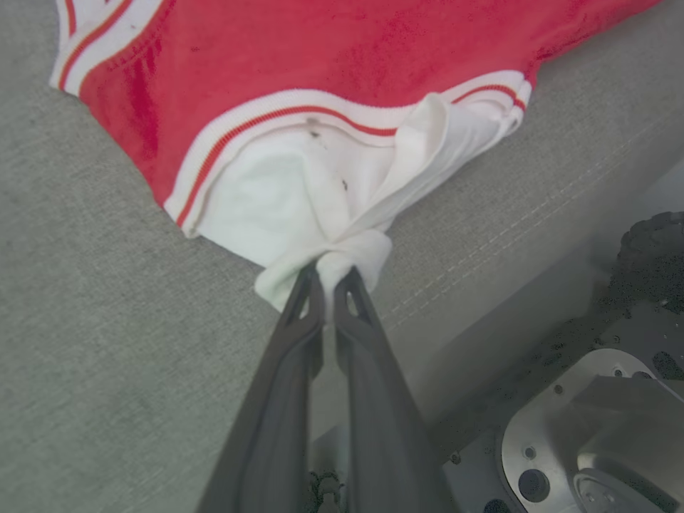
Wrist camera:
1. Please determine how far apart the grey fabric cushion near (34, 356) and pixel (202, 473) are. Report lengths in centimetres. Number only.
8.2
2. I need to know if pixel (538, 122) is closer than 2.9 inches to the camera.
No
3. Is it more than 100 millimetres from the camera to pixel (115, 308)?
Yes
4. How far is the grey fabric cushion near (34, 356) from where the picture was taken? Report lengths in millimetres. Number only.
138
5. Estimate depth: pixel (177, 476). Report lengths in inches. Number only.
5.4
